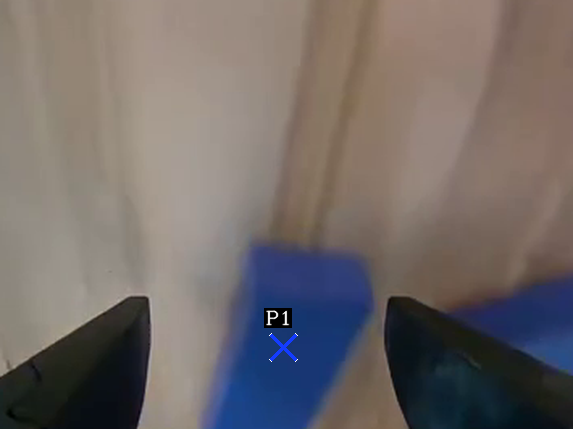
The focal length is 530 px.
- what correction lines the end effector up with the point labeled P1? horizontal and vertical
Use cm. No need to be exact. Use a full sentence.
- Centering the claw on the point labeled P1 means moving it 0 centimeters right and 1 centimeter down.
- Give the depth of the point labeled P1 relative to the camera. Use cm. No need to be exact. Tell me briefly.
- The point labeled P1 sits 12 centimeters from the camera.
